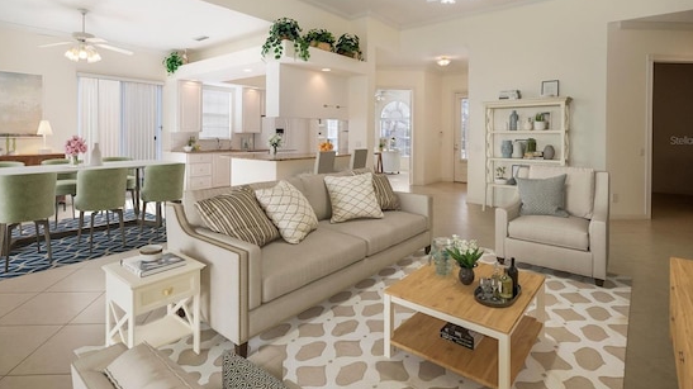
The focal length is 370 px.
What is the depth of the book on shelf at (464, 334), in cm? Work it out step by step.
Opposite edges: (440, 328), (479, 343)
Actual span ≈ 22.8 cm
Span in pixels = √((479 − 440)² + (343 − 328)²) = 42 px
Depth = focal length × actual span ÷ span in pixels = 370 × 22.8 ÷ 42 = 200.9 cm
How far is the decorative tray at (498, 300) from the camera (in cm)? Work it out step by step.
Opposite edges: (474, 291), (518, 299)
Actual span ≈ 23.5 cm
Span in pixels = √((518 − 474)² + (299 − 291)²) = 45 px
Depth = focal length × actual span ÷ span in pixels = 370 × 23.5 ÷ 45 = 193.2 cm
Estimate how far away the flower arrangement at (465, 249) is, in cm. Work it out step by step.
Opposite edges: (447, 251), (483, 251)
Actual span ≈ 21.6 cm
Span in pixels = 483 − 447 = 36 px
Depth = focal length × actual span ÷ span in pixels = 370 × 21.6 ÷ 36 = 222.0 cm
